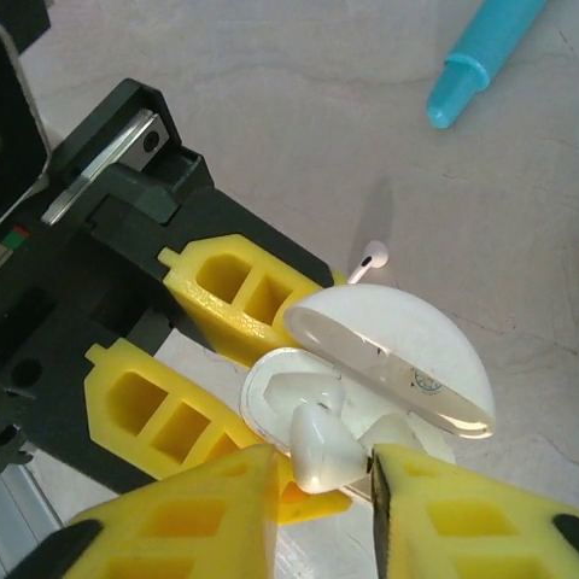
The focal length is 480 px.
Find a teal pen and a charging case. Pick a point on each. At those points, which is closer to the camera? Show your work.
Teal pen: pixel (489, 39), depth: about 28.1 cm
Charging case: pixel (403, 362), depth: about 9.1 cm
Comparison: 9.1 < 28.1
Answer: charging case
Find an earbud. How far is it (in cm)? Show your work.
Location: (328, 458)
Edges: (313, 403), (337, 488)
Size in the image = sqrt((337 - 313)^2 + (488 - 403)^2) = 88 px
True size: about 1.7 cm
Distance from the camera = focal length * true size / size in the image = 480 * 1.7 / 88 = 9.3 cm
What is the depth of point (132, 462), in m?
0.092
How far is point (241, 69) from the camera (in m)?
0.385
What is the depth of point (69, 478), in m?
0.321
